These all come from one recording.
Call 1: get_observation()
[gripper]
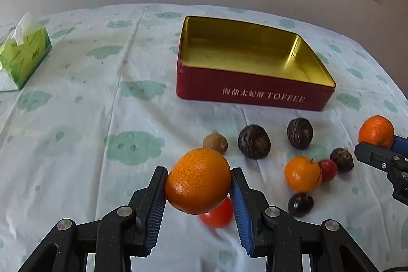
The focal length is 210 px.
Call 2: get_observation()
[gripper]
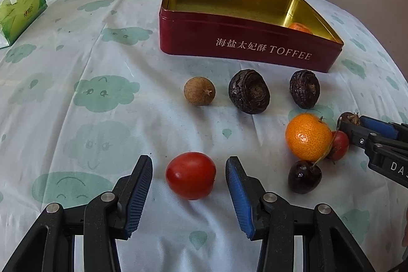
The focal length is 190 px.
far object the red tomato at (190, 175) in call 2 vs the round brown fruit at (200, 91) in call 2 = round brown fruit
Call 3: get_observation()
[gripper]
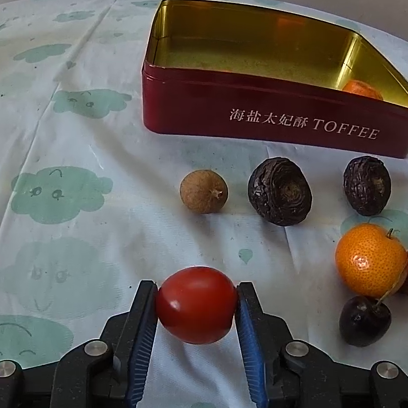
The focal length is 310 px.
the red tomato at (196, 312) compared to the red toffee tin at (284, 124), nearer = red tomato
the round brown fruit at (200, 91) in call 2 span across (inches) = 1.0
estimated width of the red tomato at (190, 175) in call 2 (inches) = 1.2
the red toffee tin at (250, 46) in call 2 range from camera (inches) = 7.5
